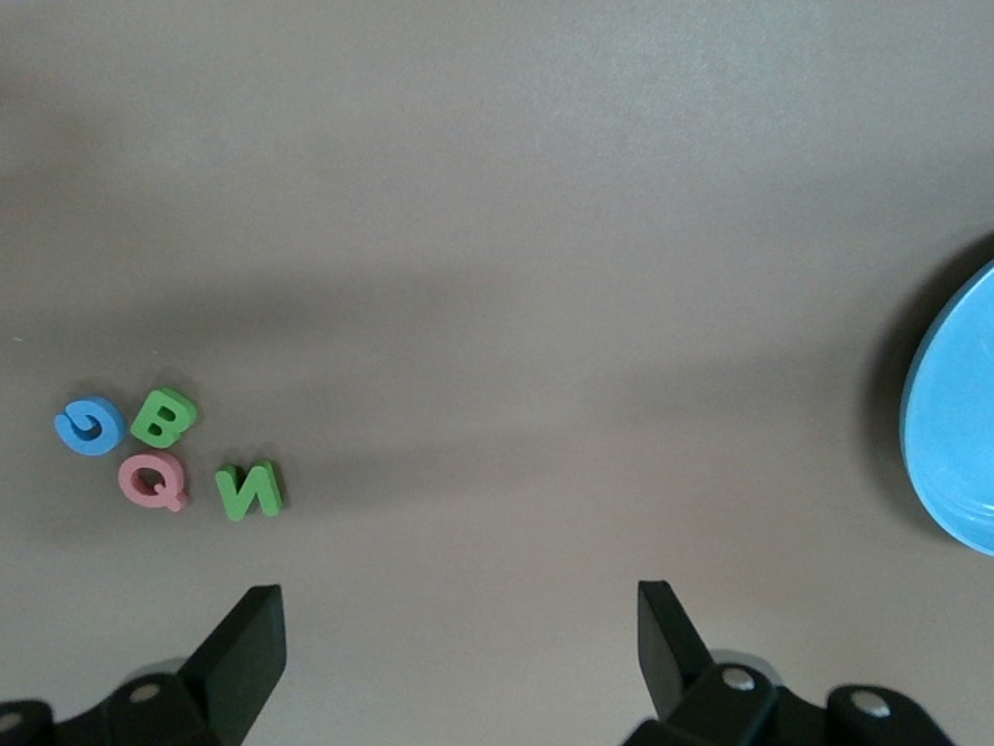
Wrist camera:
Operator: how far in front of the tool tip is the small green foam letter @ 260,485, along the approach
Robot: It's 16.6 centimeters.
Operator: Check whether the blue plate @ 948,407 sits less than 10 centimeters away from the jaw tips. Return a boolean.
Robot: False
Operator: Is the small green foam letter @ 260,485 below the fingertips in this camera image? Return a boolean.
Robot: False.
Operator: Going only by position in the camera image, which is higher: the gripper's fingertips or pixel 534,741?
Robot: In the camera image, the gripper's fingertips appear higher than pixel 534,741.
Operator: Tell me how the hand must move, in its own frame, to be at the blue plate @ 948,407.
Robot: The hand-frame displacement from the fingertips to the blue plate @ 948,407 is 25.9 centimeters right, 2.3 centimeters up and 16.5 centimeters forward.
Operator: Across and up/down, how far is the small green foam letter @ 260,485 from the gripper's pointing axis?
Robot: The in-plane displacement from the gripper axis to the small green foam letter @ 260,485 amounts to 12.0 centimeters left and 2.0 centimeters down.
